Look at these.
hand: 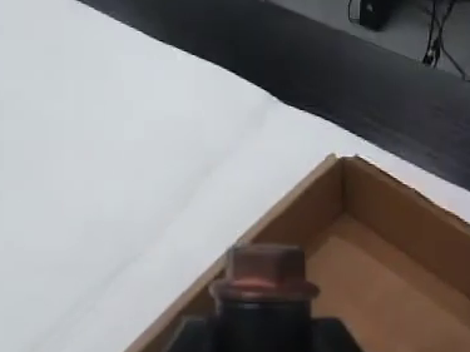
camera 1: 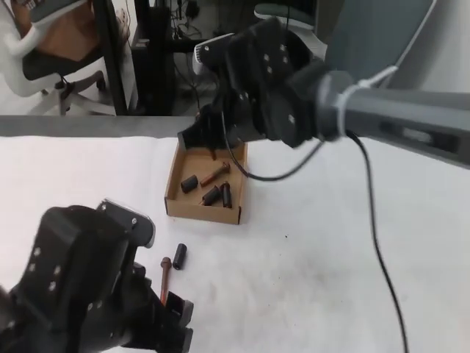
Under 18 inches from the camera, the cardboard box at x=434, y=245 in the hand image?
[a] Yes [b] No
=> a
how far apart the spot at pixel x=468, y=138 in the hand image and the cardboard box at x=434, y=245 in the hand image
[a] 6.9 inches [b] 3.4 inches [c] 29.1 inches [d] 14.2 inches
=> b
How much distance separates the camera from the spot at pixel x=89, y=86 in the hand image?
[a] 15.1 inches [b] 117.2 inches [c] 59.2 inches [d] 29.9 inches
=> a
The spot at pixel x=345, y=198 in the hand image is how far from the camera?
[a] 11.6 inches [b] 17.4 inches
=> a
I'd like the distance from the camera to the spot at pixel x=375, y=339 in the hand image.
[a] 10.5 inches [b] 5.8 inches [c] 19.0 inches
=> a
